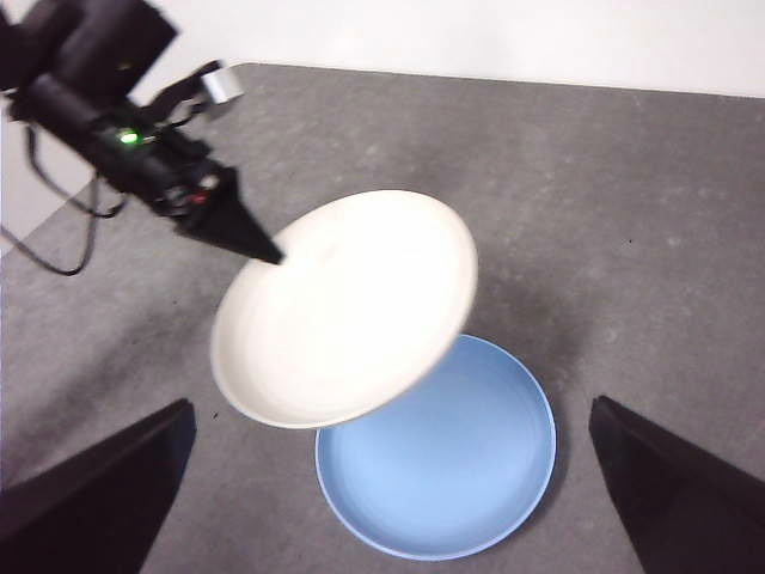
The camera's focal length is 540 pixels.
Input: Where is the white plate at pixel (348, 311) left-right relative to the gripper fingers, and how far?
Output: left: 3.1 cm
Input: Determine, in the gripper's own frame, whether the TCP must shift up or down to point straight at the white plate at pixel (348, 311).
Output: down
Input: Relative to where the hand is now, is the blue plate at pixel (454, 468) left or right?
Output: right
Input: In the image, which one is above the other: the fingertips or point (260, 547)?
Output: the fingertips
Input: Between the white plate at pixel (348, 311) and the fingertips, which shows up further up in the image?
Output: the white plate at pixel (348, 311)
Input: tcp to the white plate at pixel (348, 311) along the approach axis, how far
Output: 24.4 cm
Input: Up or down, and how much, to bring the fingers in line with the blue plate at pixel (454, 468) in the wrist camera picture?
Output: down: 23.0 cm
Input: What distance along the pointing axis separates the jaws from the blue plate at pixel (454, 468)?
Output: 25.6 cm
